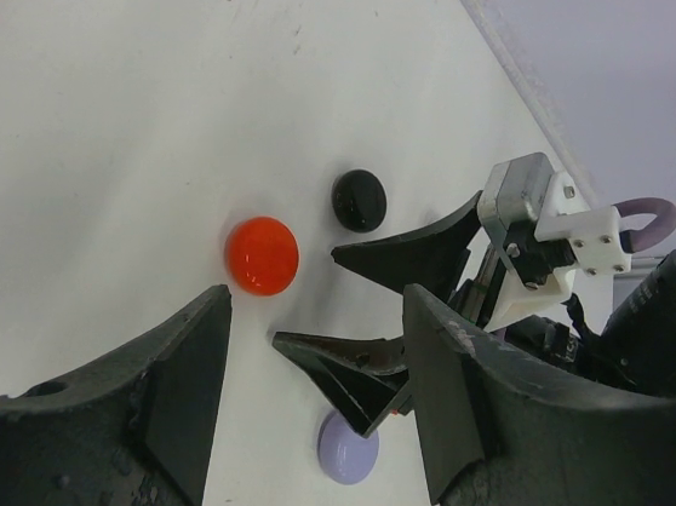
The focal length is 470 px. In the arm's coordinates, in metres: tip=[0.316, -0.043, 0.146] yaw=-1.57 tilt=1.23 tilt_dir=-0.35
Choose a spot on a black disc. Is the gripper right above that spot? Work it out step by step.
Black disc: at (359, 201)
Going straight down, the gripper lands at: (133, 311)
Error right in the image: about 0.156 m
Error up in the image: about 0.084 m
Image right, in the arm's axes = (cos(yaw), sin(yaw)) = (cos(-1.57), sin(-1.57)) = (0.001, -1.000)
Image up, in the arm's axes = (-sin(yaw), cos(yaw)) = (1.000, 0.001)
Move = error right * image right + error up * image up = 0.156 * (0.001, -1.000) + 0.084 * (1.000, 0.001) = (0.084, -0.156) m
Target = tip + move = (0.316, -0.043) + (0.084, -0.156) = (0.400, -0.199) m
Distance to move = sqrt(0.084^2 + (-0.156)^2) = 0.177 m
Lined up (within 0.02 m)? 0.177 >= 0.02, so no
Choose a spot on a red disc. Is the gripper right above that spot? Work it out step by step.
Red disc: at (262, 249)
Going straight down, the gripper lands at: (133, 311)
Error right in the image: about 0.068 m
Error up in the image: about 0.037 m
Image right, in the arm's axes = (cos(yaw), sin(yaw)) = (cos(-1.57), sin(-1.57)) = (0.001, -1.000)
Image up, in the arm's axes = (-sin(yaw), cos(yaw)) = (1.000, 0.001)
Move = error right * image right + error up * image up = 0.068 * (0.001, -1.000) + 0.037 * (1.000, 0.001) = (0.037, -0.068) m
Target = tip + move = (0.316, -0.043) + (0.037, -0.068) = (0.353, -0.111) m
Distance to move = sqrt(0.037^2 + (-0.068)^2) = 0.077 m
Lined up (within 0.02 m)? 0.077 >= 0.02, so no
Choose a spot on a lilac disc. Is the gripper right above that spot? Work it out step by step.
Lilac disc: at (345, 453)
Going straight down, the gripper lands at: (133, 311)
Error right in the image: about 0.144 m
Error up in the image: about -0.092 m
Image right, in the arm's axes = (cos(yaw), sin(yaw)) = (cos(-1.57), sin(-1.57)) = (0.001, -1.000)
Image up, in the arm's axes = (-sin(yaw), cos(yaw)) = (1.000, 0.001)
Move = error right * image right + error up * image up = 0.144 * (0.001, -1.000) + (-0.092) * (1.000, 0.001) = (-0.092, -0.144) m
Target = tip + move = (0.316, -0.043) + (-0.092, -0.144) = (0.224, -0.187) m
Distance to move = sqrt((-0.092)^2 + (-0.144)^2) = 0.171 m
Lined up (within 0.02 m)? 0.171 >= 0.02, so no
